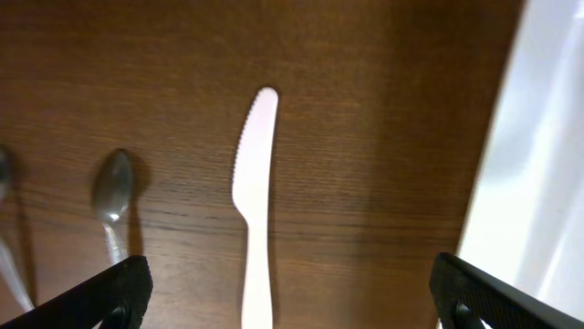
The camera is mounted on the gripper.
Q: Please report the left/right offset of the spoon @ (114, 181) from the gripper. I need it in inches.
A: left: 4.2 inches
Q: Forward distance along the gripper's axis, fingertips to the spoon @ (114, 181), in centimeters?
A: 8.3 centimeters
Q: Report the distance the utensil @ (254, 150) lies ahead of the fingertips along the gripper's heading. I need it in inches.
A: 3.5 inches
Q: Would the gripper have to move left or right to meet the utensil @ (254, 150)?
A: left
